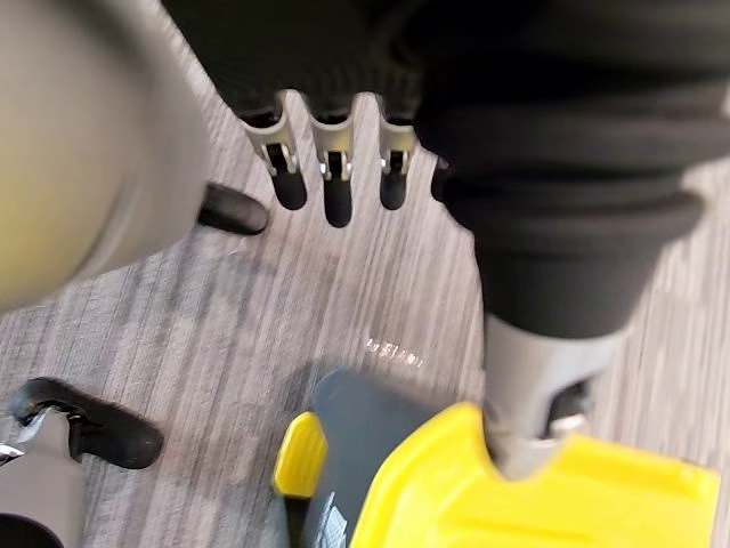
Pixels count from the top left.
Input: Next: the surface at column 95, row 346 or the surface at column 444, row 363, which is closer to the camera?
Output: the surface at column 95, row 346
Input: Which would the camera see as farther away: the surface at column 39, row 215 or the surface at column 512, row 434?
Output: the surface at column 39, row 215
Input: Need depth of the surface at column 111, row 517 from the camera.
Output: 46.4 cm
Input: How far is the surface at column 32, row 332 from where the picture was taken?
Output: 44.3 cm
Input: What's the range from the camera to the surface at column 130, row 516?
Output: 47.2 cm
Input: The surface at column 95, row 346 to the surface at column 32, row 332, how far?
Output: 7.2 cm
